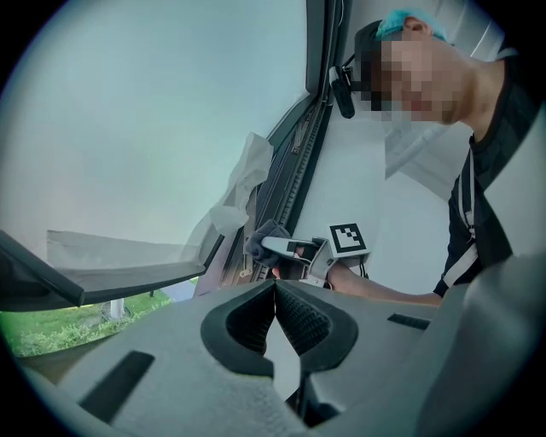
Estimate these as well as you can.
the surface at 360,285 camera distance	6.5 in
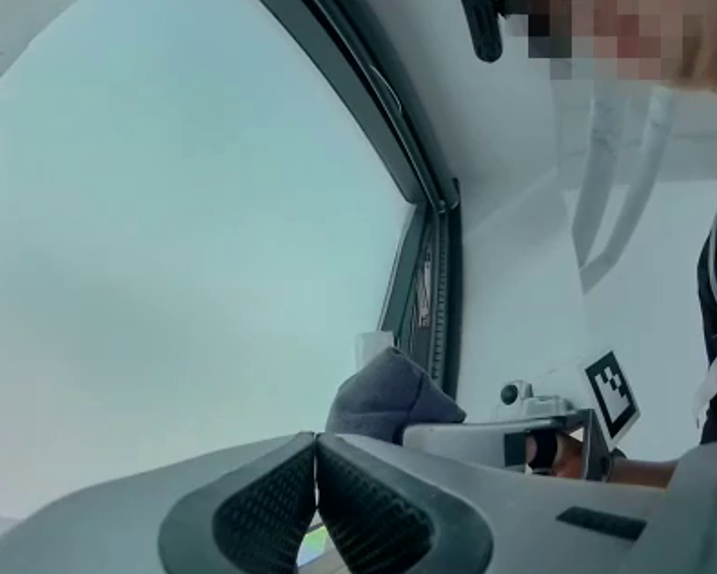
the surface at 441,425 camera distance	5.8 in
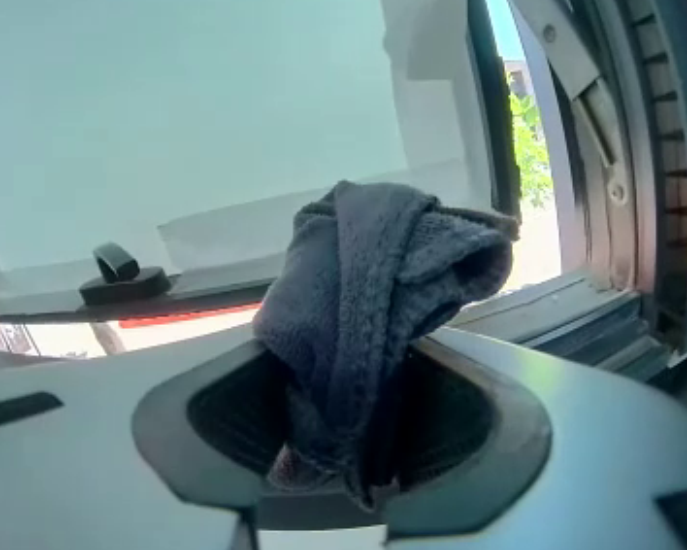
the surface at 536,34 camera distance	4.5 in
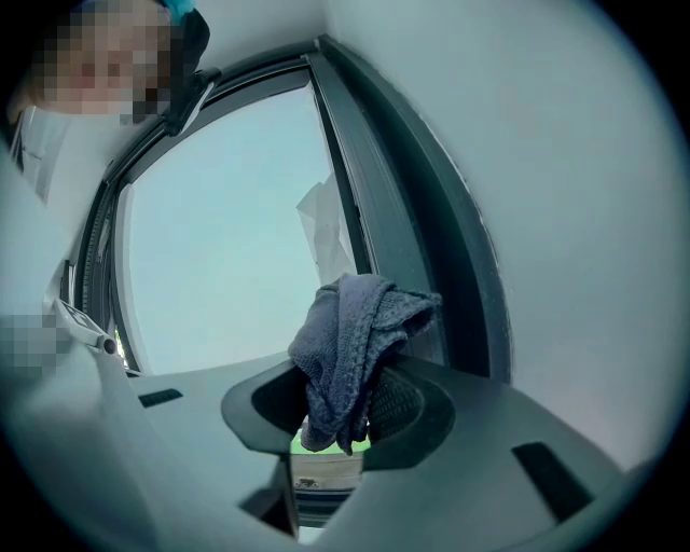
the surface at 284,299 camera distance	11.0 in
